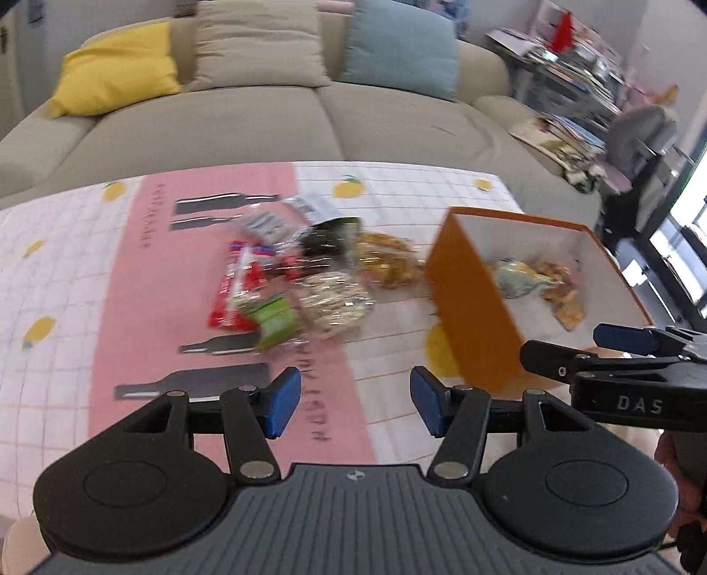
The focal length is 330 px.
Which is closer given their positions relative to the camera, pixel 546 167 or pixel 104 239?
pixel 104 239

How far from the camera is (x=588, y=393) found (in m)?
0.12

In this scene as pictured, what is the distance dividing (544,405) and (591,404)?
63 mm

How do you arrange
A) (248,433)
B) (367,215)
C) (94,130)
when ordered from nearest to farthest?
(248,433) → (367,215) → (94,130)

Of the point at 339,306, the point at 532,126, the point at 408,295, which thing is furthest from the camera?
the point at 532,126

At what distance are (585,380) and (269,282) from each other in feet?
1.15

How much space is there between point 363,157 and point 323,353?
493mm

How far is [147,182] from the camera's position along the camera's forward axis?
1.589 ft

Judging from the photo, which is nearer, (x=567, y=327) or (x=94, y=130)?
(x=567, y=327)

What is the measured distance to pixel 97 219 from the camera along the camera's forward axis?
40.9 centimetres

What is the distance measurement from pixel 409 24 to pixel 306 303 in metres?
1.16

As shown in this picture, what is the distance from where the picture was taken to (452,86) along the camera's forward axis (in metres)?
1.02

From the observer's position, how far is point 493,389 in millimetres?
299

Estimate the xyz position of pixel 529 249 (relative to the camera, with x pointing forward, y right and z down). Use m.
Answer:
(0.454, 0.267, -0.072)

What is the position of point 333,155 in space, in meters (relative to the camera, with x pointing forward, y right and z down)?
(0.655, -0.046, -0.298)

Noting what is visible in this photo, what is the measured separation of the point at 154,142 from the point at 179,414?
729mm

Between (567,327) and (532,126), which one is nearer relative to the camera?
(567,327)

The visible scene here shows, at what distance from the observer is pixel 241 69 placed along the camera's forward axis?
76.9cm

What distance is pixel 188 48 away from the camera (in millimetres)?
764

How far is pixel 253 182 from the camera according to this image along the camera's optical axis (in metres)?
0.52

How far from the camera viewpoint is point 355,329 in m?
0.38

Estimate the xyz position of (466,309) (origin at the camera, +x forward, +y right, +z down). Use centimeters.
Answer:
(34.8, 12.2, 1.4)

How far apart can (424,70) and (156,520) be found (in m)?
1.30
